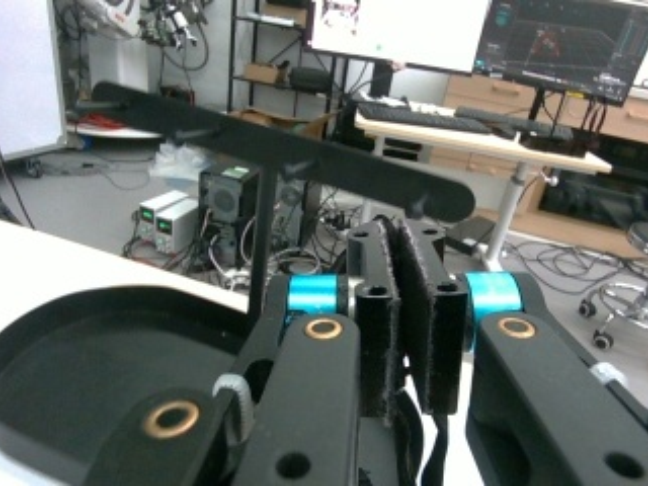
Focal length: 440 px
Input: Tell me the distance between the crossbar @ (272, 148) and point (349, 55). Report lengths in centimetres. No need to be exact. Spell it out.
Output: One hundred forty-four centimetres
Input: How far into the scene is point (179, 31), counting from the camera? Report lengths in centimetres. No need to be exact. Spell it out.
Output: Two hundred seventy-one centimetres
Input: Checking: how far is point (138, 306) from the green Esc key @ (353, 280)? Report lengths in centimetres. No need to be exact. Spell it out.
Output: Not in this picture
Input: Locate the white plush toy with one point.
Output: Not in view
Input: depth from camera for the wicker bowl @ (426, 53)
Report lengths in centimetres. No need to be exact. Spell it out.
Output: Not in the image
